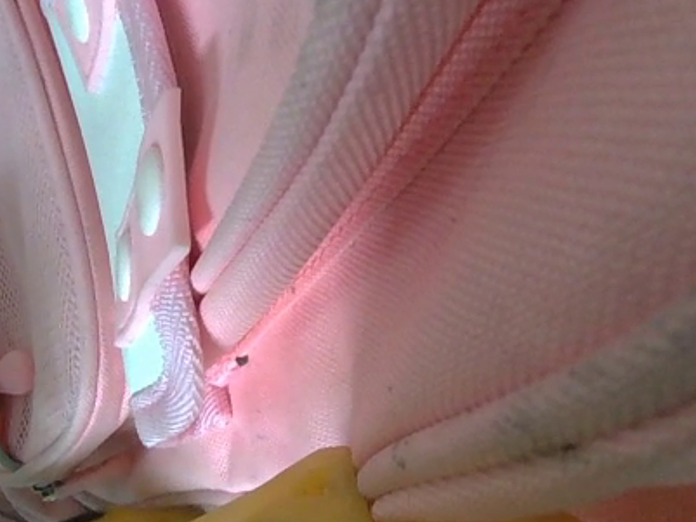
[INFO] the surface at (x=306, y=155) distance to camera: 8.6 cm
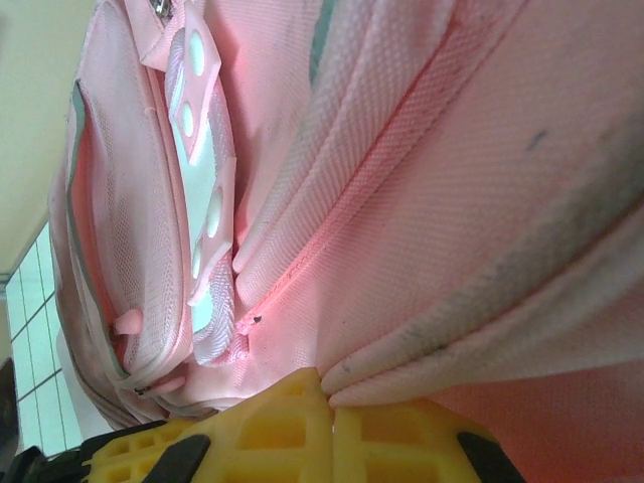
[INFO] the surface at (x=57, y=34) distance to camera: 34.2 cm
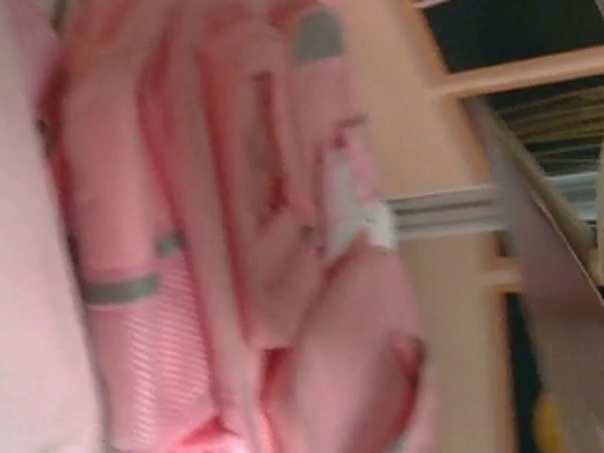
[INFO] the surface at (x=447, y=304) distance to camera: 90.1 cm
